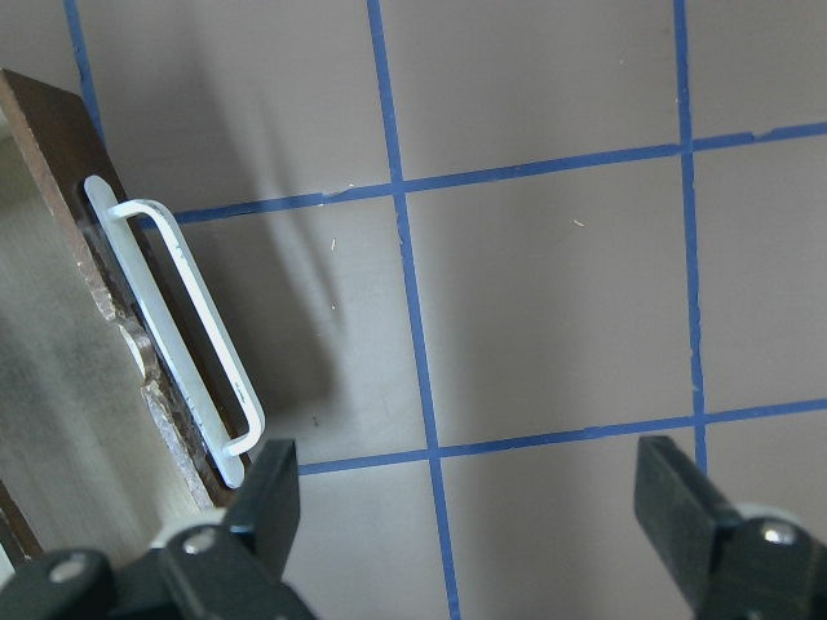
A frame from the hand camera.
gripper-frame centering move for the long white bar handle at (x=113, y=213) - Left by 19.4 centimeters and up by 5.2 centimeters.
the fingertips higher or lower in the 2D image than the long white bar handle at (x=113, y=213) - Lower.
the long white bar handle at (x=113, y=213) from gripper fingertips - 28.1 centimeters.
